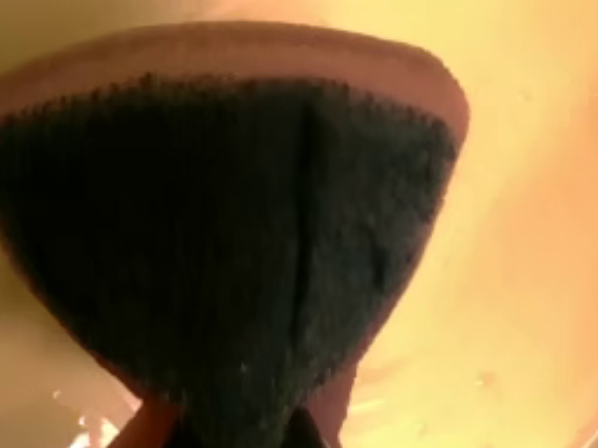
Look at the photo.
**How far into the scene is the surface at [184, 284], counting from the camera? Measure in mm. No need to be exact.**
77

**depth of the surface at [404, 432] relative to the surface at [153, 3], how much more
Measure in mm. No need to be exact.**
41

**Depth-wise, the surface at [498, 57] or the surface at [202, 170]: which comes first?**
surface at [202, 170]

